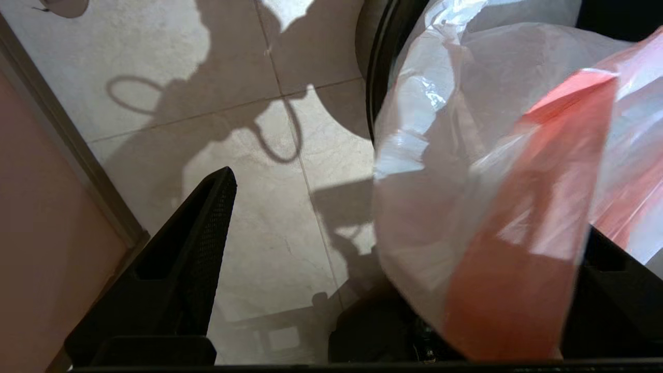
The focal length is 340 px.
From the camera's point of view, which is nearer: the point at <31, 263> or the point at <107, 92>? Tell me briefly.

Going with the point at <31, 263>.

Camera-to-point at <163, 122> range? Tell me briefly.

Close to 513 mm.

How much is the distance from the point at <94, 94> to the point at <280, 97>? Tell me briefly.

About 268 mm apart.

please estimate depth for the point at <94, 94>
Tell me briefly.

That's 487 mm.

